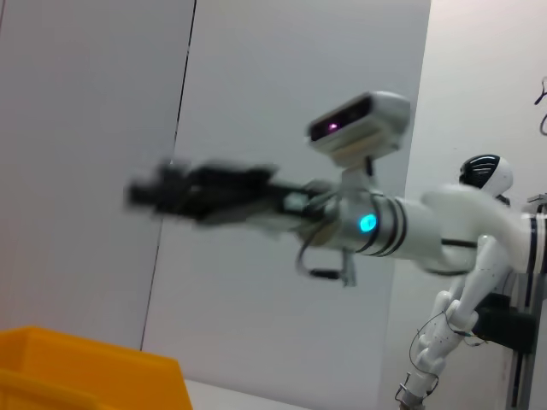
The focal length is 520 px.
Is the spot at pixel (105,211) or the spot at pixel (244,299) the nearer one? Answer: The spot at pixel (105,211)
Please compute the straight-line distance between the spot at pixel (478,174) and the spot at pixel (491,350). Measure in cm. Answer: 83.2 centimetres
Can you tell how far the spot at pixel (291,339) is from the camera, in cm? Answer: 83.9 centimetres
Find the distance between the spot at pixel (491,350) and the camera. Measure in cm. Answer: 231.5 centimetres
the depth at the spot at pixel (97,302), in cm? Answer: 74.4 centimetres
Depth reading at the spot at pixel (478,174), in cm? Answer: 202.1 centimetres
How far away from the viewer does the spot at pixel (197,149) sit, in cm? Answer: 88.8 centimetres
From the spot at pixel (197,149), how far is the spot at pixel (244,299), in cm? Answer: 26.7 centimetres
